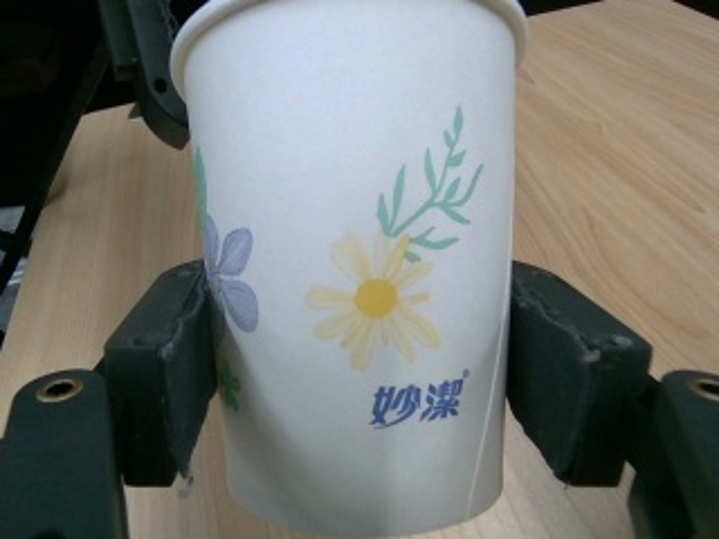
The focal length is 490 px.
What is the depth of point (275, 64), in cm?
6.7
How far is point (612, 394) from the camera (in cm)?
6.5
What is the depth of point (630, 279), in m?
0.254
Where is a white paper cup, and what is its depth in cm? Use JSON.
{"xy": [344, 93], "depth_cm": 6.5}
